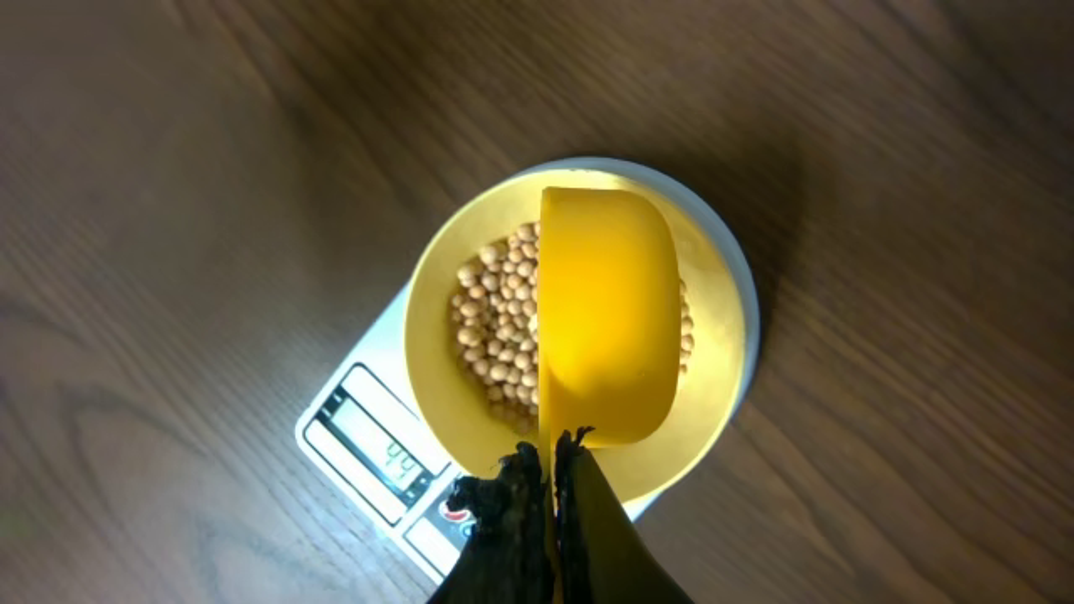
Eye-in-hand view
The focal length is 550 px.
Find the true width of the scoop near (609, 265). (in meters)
Around 0.031 m.
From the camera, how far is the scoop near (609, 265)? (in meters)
Around 0.115 m.
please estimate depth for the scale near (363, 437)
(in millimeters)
Around 270 mm.
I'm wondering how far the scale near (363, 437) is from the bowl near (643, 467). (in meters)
Around 0.144 m.
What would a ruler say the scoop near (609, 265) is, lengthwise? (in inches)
Around 2.2 in.
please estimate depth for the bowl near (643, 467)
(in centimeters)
Around 19.9 cm.
